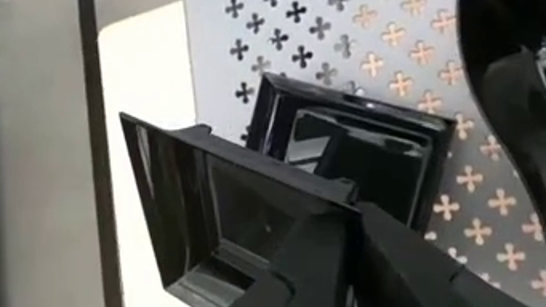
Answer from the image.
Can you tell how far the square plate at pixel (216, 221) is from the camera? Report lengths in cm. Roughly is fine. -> 14
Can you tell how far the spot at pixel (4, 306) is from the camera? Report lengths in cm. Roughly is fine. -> 155
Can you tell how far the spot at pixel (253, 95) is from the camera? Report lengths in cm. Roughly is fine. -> 18
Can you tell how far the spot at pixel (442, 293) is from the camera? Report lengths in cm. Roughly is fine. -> 7
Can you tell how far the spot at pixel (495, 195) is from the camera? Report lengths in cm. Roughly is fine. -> 15
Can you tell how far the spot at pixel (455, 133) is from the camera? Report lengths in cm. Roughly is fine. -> 15
